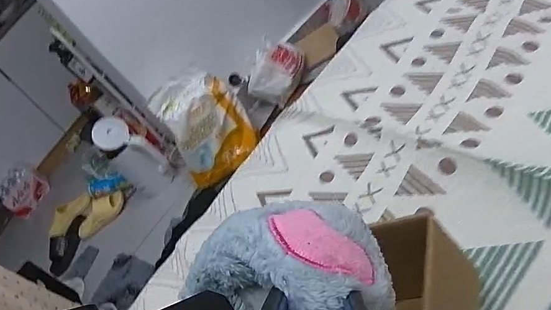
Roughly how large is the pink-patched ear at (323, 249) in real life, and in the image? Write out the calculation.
Actual size ≈ 3.8 cm
Edges: (276, 214), (370, 284)
Size in the image = sqrt((370 - 276)^2 + (284 - 214)^2) = 117 px
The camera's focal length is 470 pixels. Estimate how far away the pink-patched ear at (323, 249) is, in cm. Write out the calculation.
Distance = focal length * actual size / size in the image = 470 * 3.8 / 117 = 15.3 cm
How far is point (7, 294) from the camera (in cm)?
66.3
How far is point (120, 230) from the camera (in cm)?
149.1
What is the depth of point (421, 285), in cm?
31.5
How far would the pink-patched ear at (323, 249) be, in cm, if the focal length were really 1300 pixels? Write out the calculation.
Distance = focal length * actual size / size in the image = 1300 * 3.8 / 117 = 42.2 cm
